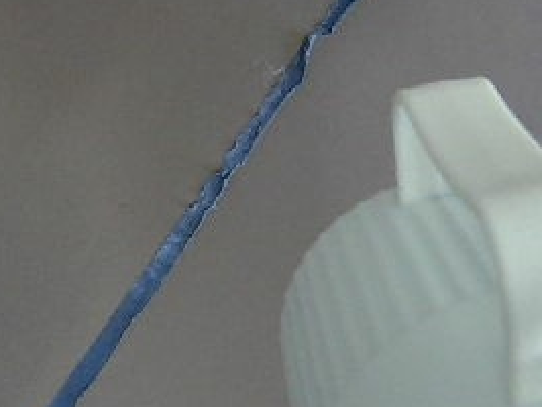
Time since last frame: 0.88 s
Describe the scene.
A plain grey-brown surface fills most of the view, crossed diagonally by a blue strip with ragged edges. A whitish, rounded object with ridges and a raised bar takes up the lower right.
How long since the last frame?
It has been 0.88 s since the last frame.
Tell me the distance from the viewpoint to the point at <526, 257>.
6.4 in.
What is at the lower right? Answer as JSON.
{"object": "pale, rounded part with a ribbed side and a raised bar"}
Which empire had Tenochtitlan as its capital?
The Aztec Empire
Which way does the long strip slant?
It runs diagonally from the lower left to the upper right.
